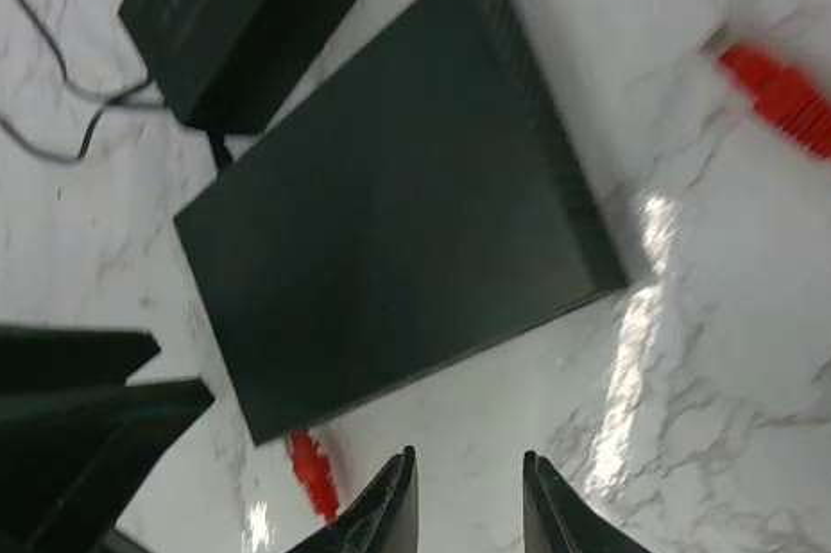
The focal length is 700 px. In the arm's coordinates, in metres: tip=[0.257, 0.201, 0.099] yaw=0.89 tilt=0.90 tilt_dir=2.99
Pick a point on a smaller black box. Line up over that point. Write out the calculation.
Smaller black box: pixel (228, 22)
Where the gripper would land: (611, 413)
Error right in the picture ≈ -0.118 m
Error up in the picture ≈ 0.126 m
Picture right, in the arm's axes = (cos(yaw), sin(yaw)) = (cos(0.89), sin(0.89)) = (0.629, 0.777)
Picture up, in the arm's axes = (-sin(yaw), cos(yaw)) = (-0.777, 0.629)
Move = error right × picture right + error up × picture up = -0.118 × (0.629, 0.777) + 0.126 × (-0.777, 0.629) = (-0.172, -0.012) m
Target = tip + move = (0.257, 0.201) + (-0.172, -0.012) = (0.085, 0.189) m
Length of the move = √((-0.172)² + (-0.012)²) = 0.172 m
Lined up before the move (within 0.02 m)? 0.172 ≥ 0.02, so no
